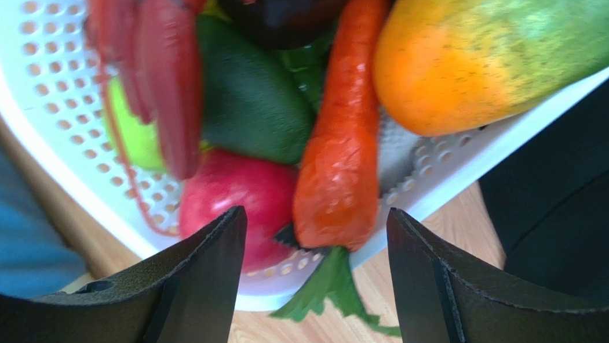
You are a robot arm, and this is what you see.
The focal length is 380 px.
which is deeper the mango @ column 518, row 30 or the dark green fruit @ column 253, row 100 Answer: The dark green fruit.
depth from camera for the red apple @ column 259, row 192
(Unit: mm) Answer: 196 millimeters.
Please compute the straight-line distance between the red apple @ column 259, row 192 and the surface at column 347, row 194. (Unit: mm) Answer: 55 millimeters.
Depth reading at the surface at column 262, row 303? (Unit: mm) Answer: 219 millimeters.
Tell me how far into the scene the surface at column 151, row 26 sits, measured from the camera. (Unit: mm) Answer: 120 millimeters.
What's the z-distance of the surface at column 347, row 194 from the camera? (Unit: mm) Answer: 161 millimeters.
